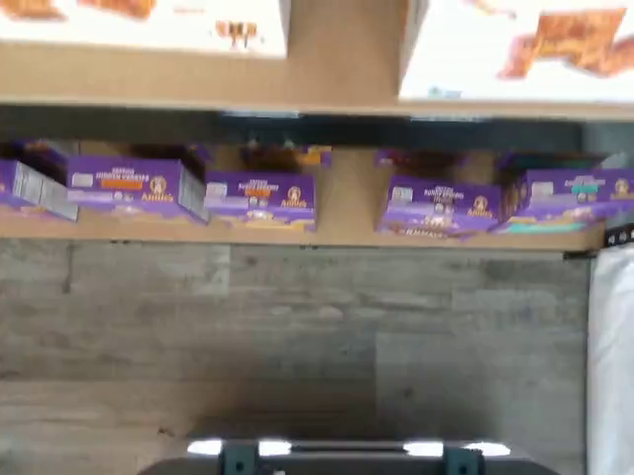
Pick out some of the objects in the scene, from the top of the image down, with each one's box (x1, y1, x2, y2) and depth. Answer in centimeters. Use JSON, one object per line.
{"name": "white food box", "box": [399, 0, 634, 103], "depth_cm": 22.7}
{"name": "white food box", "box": [0, 0, 291, 57], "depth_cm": 25.7}
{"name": "purple snack box", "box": [16, 140, 79, 167], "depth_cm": 86.7}
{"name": "purple snack box", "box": [186, 142, 215, 165], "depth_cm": 85.4}
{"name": "purple snack box", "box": [296, 145, 333, 167], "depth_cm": 87.9}
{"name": "purple snack box", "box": [373, 149, 469, 169], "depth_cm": 90.5}
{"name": "purple snack box", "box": [67, 156, 208, 224], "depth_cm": 73.6}
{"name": "purple snack box", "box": [0, 159, 78, 222], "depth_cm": 76.9}
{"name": "purple snack box", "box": [494, 169, 634, 234], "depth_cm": 73.8}
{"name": "purple snack box", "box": [205, 171, 316, 231], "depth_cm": 73.5}
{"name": "purple snack box", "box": [378, 175, 501, 238], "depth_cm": 73.5}

